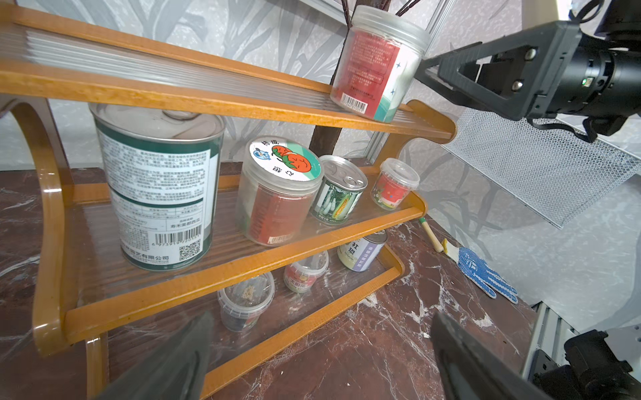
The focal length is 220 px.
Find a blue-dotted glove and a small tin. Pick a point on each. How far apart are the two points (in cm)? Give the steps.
Blue-dotted glove: at (472, 264), depth ≈ 65.0 cm
Small tin: at (344, 185), depth ≈ 28.6 cm
Offset across the image ≈ 45.7 cm
Depth offset = 65.0 - 28.6 = 36.4 cm
Total distance = √(offset across the image² + depth offset²) = √(45.7² + 36.4²) = 58.4 cm
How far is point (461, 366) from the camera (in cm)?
7.4
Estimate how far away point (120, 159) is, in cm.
13.3
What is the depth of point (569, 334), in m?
0.581
